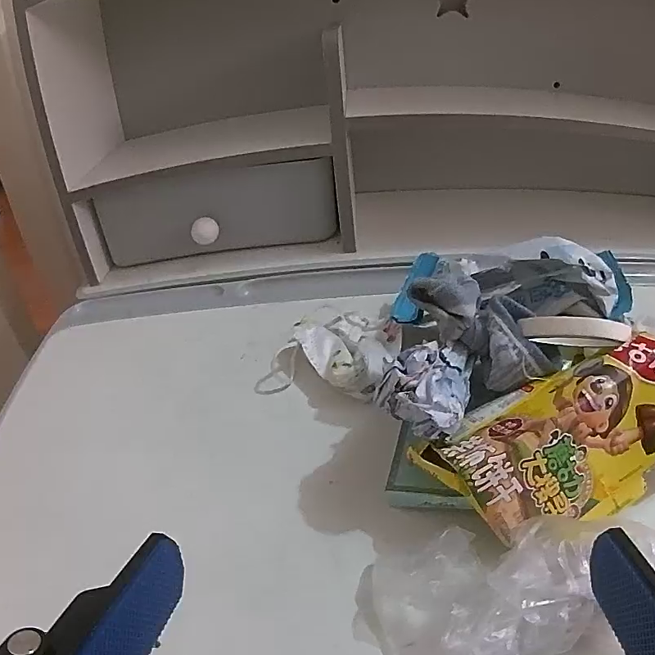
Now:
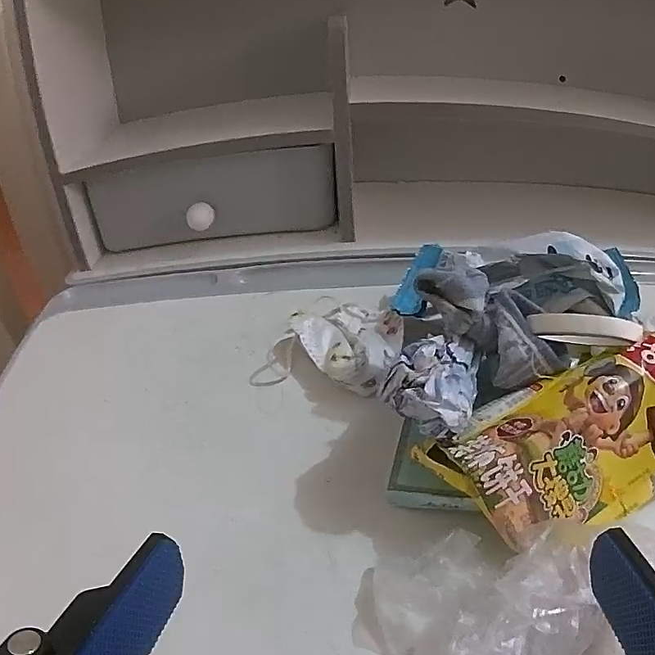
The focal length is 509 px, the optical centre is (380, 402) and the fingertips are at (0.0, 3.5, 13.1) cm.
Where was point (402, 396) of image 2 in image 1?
[396, 400]
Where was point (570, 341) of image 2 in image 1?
[560, 343]
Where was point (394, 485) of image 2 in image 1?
[391, 485]
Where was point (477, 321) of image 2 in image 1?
[469, 326]
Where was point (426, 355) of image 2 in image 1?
[418, 360]
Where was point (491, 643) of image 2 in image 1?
[483, 634]
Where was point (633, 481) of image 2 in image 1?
[625, 478]
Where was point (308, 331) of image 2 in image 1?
[310, 340]
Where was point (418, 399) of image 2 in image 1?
[410, 402]
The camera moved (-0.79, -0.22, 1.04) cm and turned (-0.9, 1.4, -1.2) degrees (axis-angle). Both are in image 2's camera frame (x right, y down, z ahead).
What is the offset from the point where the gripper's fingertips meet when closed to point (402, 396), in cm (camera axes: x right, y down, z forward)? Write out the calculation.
Same point in image 1: (396, 400)
Lens distortion: small
Corrected for the turn = (396, 400) rotated by (0.9, -1.4, 1.2) degrees = (384, 392)
Shift in x = 384 − 402 = -18 px
Pixels from centre = 384 − 380 = 4 px
Depth = (focal length × move right − pixels from centre × move ahead) ÷ shift = (509 × (-0.79) − 4 × 1.04) ÷ (-18) = (-402.11 − 4.16) ÷ (-18) = -406.27 ÷ (-18) = 22.6 cm
Right of the camera = (x − centre x) × depth ÷ focal length = (402 − 380) × 22.6 ÷ 509 = 1.0 cm
Down from the camera = (y − centre y) × depth ÷ focal length = (396 − 402) × 22.6 ÷ 509 = -0.3 cm
Offset = (right, down, depth) − fingertips = (1.0, -0.3, 22.6) − (0.0, 3.5, 13.1) = (1.0, -3.8, 9.5) cm
Is that point where the fingertips would close? no
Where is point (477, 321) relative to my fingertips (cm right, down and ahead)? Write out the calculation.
Same point in image 1: (469, 326)
Lens distortion: small
Corrected for the turn = (469, 326) rotated by (0.9, -1.4, 1.2) degrees = (458, 320)
Shift in x = 458 − 477 = -19 px
Pixels from centre = 458 − 380 = 78 px
Depth = (focal length × move right − pixels from centre × move ahead) ÷ shift = (509 × (-0.79) − 78 × 1.04) ÷ (-19) = (-402.11 − 81.12) ÷ (-19) = -483.23 ÷ (-19) = 25.4 cm
Right of the camera ≈ 4.9 cm
Down from the camera ≈ -4.2 cm
Offset = (right, down, depth) − fingertips = (4.9, -4.2, 25.4) − (0.0, 3.5, 13.1) = (4.9, -7.7, 12.3) cm
Is that point where the fingertips would close? no
